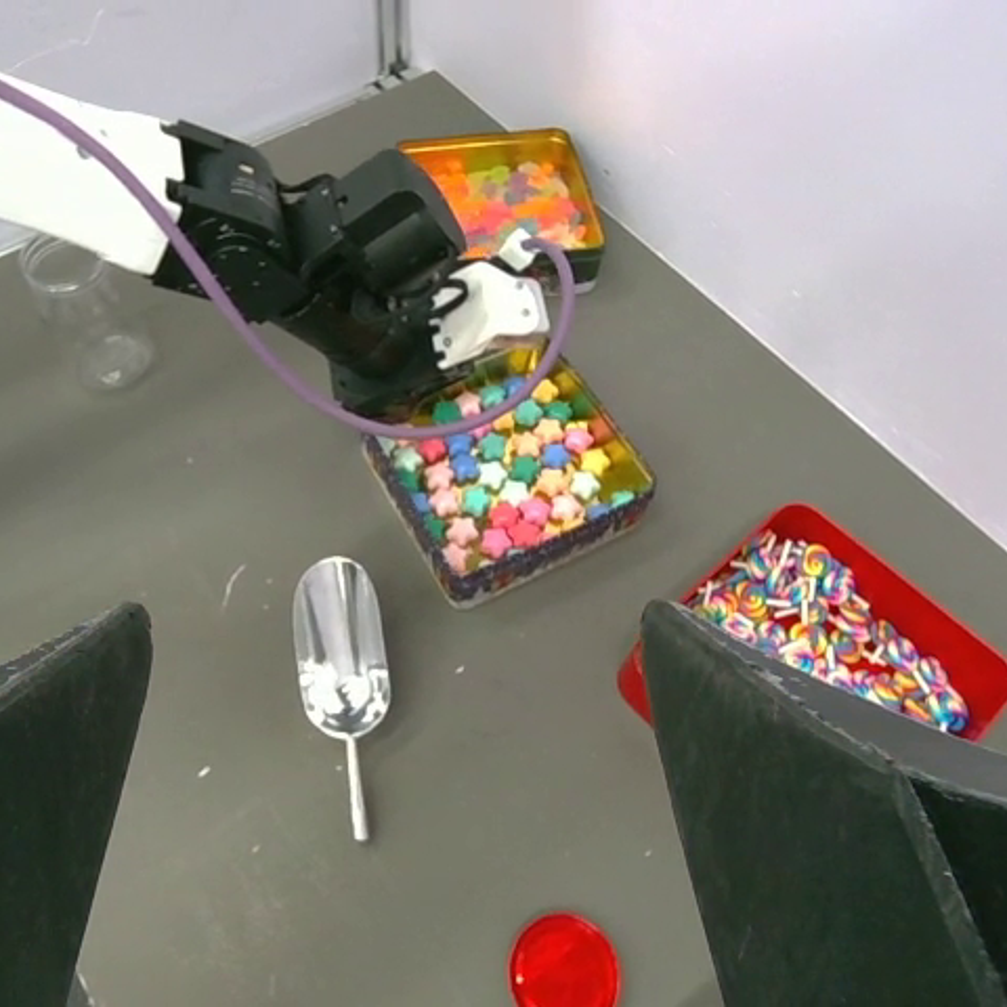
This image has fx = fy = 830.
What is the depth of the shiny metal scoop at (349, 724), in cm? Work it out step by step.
Actual size ≈ 18.2 cm
Opposite edges: (326, 559), (366, 839)
Apparent size = sqrt((366 - 326)^2 + (839 - 559)^2) = 283 px
Distance = focal length * actual size / apparent size = 830 * 18.2 / 283 = 53.4 cm
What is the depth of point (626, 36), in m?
0.690
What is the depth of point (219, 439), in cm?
68.1
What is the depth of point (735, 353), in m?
0.724
